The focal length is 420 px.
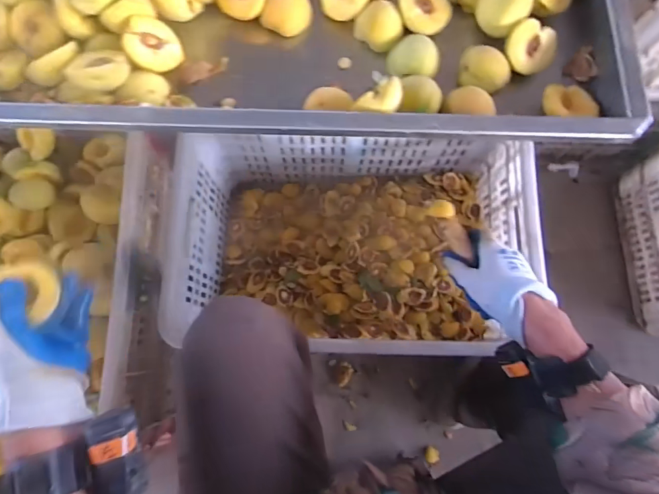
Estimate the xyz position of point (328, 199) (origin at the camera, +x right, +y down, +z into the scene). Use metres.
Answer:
(-0.002, -0.093, 0.805)

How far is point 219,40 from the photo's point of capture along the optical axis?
1.763 feet

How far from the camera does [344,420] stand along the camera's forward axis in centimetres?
78.8

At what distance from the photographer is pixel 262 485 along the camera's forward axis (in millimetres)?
388

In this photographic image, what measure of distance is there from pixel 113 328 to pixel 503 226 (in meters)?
0.594

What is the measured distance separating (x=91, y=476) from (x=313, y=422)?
0.223 meters

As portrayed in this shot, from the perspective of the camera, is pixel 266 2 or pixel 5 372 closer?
pixel 5 372

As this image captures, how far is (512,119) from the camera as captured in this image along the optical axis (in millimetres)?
430

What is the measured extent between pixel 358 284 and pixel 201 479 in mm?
382

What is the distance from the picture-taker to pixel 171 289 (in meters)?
0.569

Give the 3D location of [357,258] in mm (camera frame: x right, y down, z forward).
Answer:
(48, 19, 716)

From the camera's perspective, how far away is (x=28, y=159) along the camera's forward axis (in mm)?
635

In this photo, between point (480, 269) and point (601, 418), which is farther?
point (480, 269)

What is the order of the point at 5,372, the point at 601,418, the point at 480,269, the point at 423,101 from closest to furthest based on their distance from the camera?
the point at 5,372
the point at 601,418
the point at 480,269
the point at 423,101

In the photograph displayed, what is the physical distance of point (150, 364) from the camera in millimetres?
642

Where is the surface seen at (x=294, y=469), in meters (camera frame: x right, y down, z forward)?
(-0.035, 0.219, 0.409)

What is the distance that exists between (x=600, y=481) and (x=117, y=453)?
0.394 meters

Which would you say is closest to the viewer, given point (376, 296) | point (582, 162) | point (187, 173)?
point (187, 173)

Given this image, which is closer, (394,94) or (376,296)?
(394,94)

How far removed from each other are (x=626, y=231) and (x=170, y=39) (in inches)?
38.12

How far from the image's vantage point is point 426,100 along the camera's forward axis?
0.469 metres

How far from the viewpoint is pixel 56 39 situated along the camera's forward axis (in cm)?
47.9

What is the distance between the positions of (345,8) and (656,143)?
67.8cm
